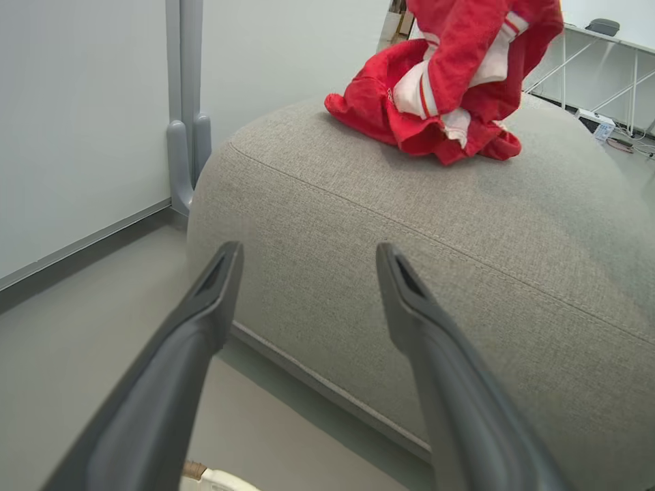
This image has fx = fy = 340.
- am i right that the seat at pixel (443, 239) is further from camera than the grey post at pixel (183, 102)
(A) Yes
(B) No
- (B)
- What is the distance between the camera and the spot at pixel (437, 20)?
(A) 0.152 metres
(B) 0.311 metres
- (B)
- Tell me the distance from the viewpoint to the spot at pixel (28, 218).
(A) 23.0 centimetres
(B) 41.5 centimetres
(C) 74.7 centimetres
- (B)
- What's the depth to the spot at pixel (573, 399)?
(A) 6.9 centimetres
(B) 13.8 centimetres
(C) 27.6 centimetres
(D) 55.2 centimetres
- (C)
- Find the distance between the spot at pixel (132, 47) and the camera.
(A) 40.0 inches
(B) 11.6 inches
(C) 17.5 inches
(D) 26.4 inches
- (C)
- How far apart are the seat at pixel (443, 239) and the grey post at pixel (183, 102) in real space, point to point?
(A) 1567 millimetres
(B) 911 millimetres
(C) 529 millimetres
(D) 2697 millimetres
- (C)
